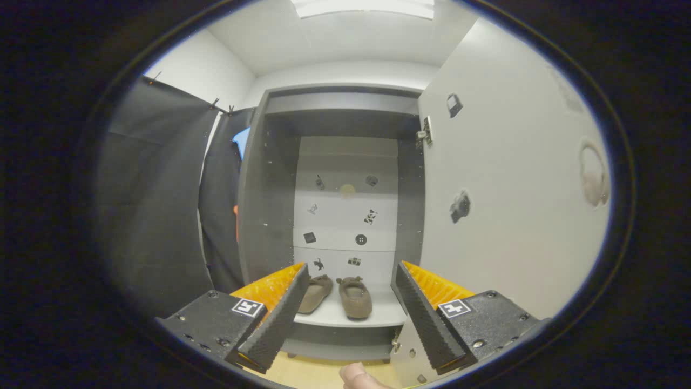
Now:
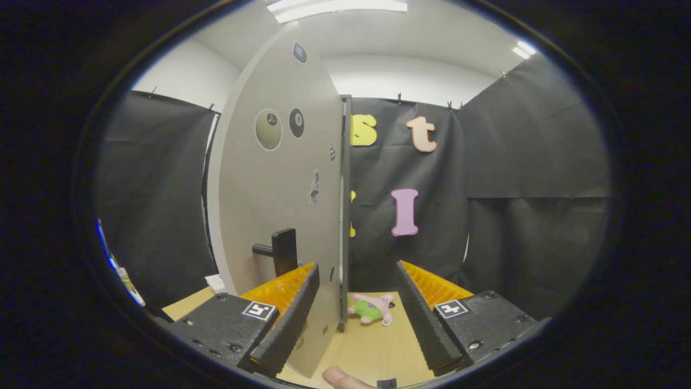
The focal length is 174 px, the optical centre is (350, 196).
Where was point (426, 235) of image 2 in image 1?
hidden
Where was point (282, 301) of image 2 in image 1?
on the gripper
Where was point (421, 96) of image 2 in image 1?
hidden
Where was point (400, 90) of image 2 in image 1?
hidden
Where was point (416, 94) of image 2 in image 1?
hidden
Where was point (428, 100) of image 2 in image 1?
hidden
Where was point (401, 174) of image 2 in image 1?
hidden
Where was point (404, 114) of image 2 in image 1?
hidden
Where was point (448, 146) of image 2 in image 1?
hidden
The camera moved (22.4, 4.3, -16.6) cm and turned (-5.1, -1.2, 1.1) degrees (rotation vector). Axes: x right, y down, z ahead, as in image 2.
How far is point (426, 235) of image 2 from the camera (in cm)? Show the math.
Match in image 1: hidden, so can't triangulate
Depth by eye ≈ 84.5 cm
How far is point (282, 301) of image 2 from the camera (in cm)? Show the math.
Match in image 1: it moves with the camera, so can't triangulate
Depth by eye ≈ 8.1 cm
